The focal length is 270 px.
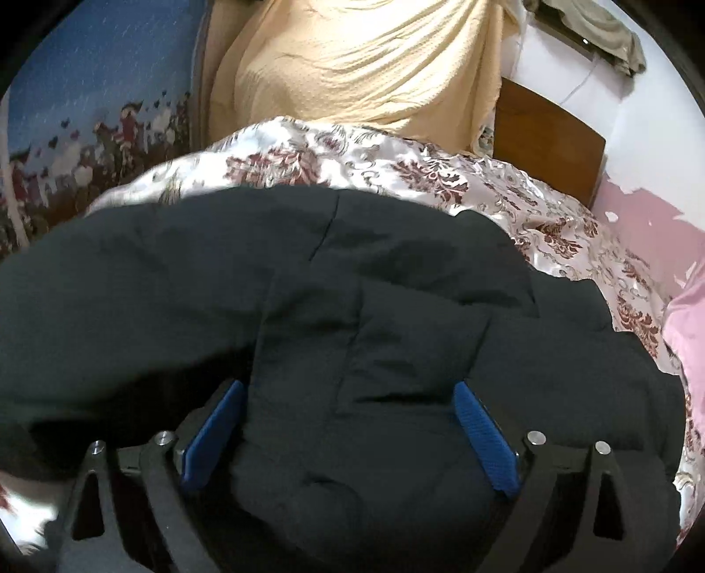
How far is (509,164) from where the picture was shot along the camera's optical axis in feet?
3.077

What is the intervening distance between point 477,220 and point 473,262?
97 mm

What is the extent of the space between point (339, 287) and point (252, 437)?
7.4 centimetres

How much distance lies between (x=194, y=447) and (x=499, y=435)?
9.3 centimetres

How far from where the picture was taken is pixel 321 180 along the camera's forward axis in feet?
1.126

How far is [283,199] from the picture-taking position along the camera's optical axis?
0.516 feet

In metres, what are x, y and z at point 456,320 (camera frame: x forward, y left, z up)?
(0.125, -0.053, -0.008)

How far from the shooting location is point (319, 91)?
0.692m

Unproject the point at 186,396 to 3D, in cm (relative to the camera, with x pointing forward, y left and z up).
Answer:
(8.8, 6.4, -3.6)

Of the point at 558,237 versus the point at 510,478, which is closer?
the point at 510,478

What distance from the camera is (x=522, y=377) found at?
11.9 cm

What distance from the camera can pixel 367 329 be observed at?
115 millimetres

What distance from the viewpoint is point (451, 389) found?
0.361 ft

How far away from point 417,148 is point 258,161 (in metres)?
0.636

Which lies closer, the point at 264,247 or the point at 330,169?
the point at 264,247

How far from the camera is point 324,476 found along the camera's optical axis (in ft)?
0.261

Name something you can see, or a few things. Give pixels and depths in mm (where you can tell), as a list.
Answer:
- dark garment (353, 309): 118 mm
- cream cloth (375, 66)
- bedspread (353, 168): 427 mm
- wooden headboard (547, 128): 871 mm

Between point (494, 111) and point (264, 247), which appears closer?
point (264, 247)
